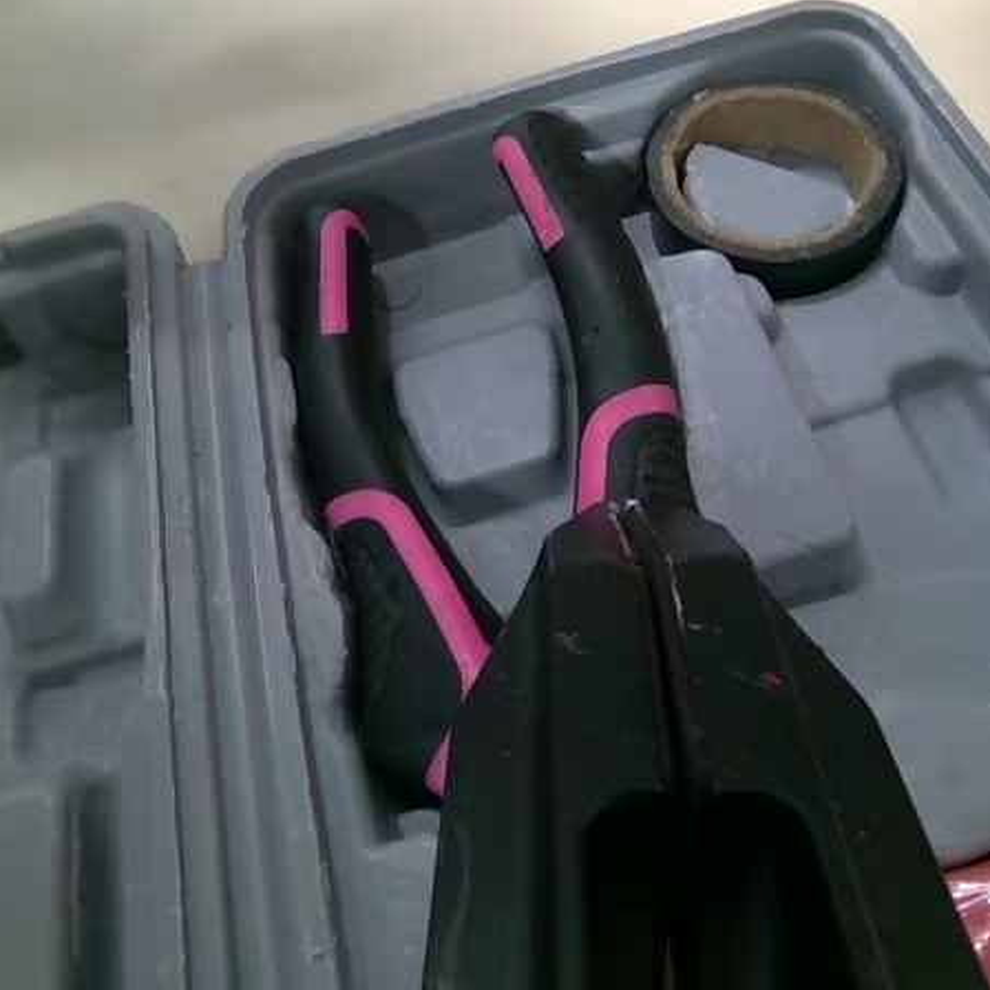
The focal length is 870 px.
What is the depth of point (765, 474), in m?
0.116
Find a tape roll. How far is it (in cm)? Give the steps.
Pixel: (803, 118)
Edges: (658, 126), (886, 233)
Apparent size = sqrt((886 - 658)**2 + (233 - 126)**2) = 252 px
Real size ~ 4.2 cm
Depth = focal length * real size / apparent size = 870 * 4.2 / 252 = 14.5 cm
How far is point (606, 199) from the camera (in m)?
0.140
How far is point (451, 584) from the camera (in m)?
0.115
